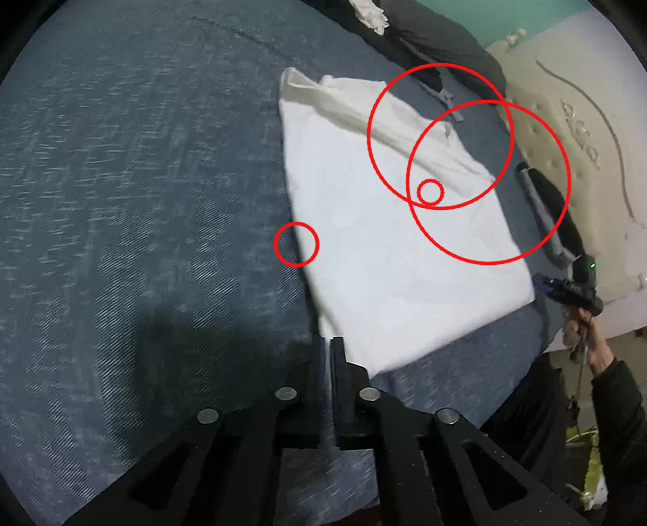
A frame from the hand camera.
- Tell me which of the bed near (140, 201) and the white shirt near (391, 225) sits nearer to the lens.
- the bed
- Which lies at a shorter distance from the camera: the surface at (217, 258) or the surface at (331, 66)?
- the surface at (217, 258)
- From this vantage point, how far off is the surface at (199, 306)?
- 4.5 inches
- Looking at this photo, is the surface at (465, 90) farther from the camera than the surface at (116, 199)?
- yes
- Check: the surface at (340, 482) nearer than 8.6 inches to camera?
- yes
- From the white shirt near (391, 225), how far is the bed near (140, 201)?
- 7.2 inches
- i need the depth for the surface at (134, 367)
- 3.4 inches
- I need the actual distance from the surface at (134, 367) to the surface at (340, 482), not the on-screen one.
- 5.2 inches
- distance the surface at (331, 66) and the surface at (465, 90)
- 32.9 inches
